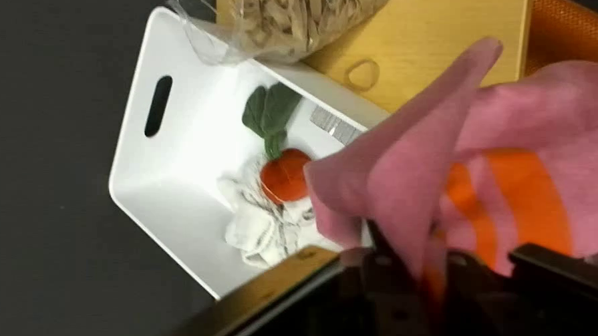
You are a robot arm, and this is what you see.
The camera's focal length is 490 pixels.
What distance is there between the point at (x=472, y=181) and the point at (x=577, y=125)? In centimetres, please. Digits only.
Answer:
5.1
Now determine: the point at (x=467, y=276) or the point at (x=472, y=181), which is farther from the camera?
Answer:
point at (x=472, y=181)
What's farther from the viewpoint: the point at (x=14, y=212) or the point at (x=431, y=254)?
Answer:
point at (x=14, y=212)
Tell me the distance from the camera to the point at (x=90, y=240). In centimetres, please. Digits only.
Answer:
76.0
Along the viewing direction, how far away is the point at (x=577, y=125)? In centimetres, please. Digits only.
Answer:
19.1
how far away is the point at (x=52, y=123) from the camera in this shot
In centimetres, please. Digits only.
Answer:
66.7
